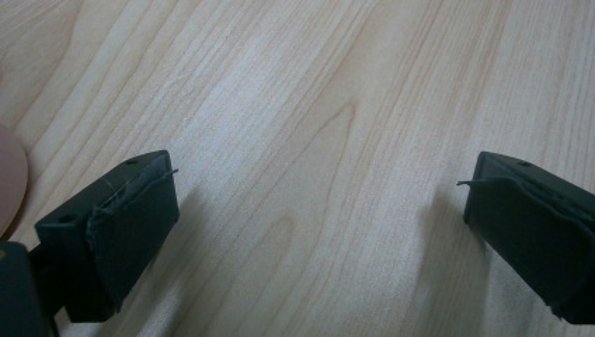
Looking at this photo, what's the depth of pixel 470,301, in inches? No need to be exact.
Maybe 3 in.
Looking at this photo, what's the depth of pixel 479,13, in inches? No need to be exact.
Maybe 5 in.
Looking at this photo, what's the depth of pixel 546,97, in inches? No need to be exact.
Maybe 5 in.
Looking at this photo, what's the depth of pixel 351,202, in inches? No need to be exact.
Maybe 4 in.
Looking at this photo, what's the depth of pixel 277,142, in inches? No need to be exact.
Maybe 4 in.
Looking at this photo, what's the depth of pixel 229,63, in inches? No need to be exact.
Maybe 5 in.
